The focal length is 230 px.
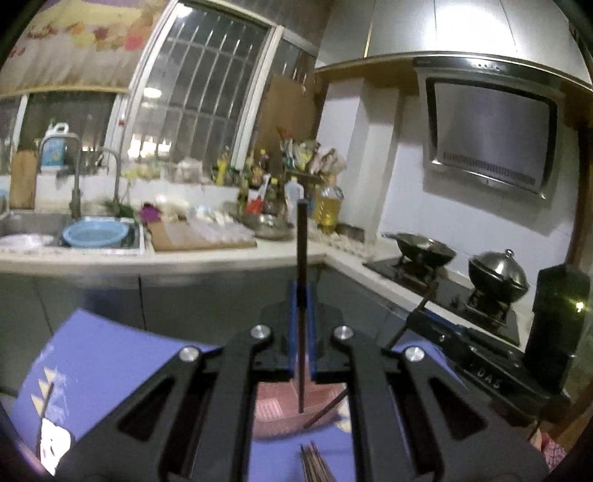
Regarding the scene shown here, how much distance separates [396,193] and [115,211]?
147.1cm

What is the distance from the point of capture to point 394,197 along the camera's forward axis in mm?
1298

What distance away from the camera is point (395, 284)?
81.4 centimetres

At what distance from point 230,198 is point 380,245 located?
91.9cm

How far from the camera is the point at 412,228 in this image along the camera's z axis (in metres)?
1.213

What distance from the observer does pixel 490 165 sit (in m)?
0.736

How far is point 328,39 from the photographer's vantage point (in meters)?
1.125

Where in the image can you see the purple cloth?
(104,356)

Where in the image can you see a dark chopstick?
(301, 260)

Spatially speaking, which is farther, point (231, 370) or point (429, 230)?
point (429, 230)

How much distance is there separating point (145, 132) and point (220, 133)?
0.478 m

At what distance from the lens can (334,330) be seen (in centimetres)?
8.3

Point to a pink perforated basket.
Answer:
(274, 412)

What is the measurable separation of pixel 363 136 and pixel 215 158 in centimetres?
92.3

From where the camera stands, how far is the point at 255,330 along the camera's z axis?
0.077 m

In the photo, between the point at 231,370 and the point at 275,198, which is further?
the point at 275,198

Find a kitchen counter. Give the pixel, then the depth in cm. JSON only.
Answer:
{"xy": [230, 256], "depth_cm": 72.7}

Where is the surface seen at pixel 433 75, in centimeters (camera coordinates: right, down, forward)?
(60.1, -71.8, 71.6)

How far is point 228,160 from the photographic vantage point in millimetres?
1230

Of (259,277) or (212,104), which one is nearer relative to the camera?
(259,277)

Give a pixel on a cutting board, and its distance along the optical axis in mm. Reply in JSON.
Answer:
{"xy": [199, 240], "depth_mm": 732}

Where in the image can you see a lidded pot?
(499,273)

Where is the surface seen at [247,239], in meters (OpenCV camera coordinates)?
(-0.197, 0.017, 0.845)
